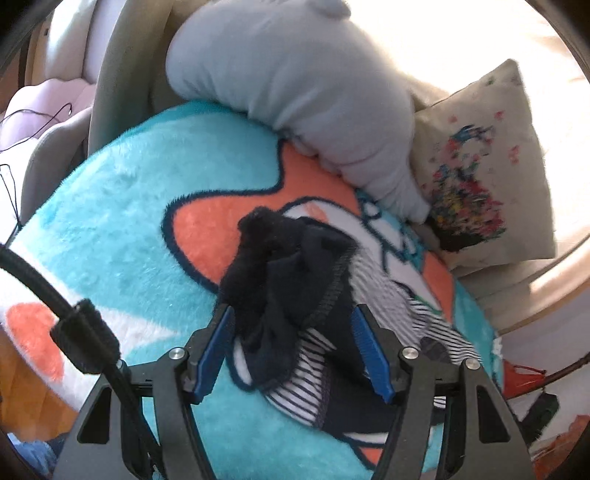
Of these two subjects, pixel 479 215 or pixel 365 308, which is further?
pixel 479 215

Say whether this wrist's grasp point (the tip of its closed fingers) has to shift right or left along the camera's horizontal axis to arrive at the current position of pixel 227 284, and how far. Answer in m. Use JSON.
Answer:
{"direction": "left", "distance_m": 0.043}

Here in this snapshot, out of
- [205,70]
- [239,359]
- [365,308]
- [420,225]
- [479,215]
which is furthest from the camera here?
[420,225]

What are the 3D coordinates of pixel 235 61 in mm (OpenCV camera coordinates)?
(-64, -203, 178)

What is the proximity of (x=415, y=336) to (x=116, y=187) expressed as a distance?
33.3cm

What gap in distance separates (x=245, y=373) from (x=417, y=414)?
0.388 ft

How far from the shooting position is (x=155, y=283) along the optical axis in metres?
0.127

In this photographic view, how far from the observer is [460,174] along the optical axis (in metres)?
0.235

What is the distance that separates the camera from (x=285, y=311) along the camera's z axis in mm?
141

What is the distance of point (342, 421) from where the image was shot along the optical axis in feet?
0.444

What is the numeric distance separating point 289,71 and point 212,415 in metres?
0.298

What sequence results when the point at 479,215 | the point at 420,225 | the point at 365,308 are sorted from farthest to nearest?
the point at 420,225, the point at 479,215, the point at 365,308

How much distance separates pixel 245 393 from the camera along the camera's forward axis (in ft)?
0.414

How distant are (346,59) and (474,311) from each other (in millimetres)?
591

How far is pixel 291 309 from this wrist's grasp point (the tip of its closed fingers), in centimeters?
1.2

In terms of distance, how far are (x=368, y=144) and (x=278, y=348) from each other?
0.234 m

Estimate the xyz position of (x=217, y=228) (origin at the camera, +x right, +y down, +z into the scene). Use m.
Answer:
(-0.061, -0.016, 0.171)

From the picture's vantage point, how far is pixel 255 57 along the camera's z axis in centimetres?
17.2

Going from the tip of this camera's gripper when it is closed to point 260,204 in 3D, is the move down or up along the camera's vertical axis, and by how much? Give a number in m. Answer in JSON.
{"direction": "up", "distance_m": 0.076}

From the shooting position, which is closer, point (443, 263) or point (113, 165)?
point (113, 165)

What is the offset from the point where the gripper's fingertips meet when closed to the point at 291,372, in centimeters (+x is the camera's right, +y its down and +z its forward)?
(-0.1, 4.7, 0.3)

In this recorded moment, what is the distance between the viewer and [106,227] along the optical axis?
0.390ft

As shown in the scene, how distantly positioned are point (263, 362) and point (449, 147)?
0.323 m

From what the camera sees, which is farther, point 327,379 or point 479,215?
point 479,215

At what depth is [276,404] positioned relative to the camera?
127 mm

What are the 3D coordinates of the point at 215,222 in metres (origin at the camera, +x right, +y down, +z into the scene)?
(-0.062, -0.021, 0.173)

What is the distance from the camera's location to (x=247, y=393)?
12.6 centimetres
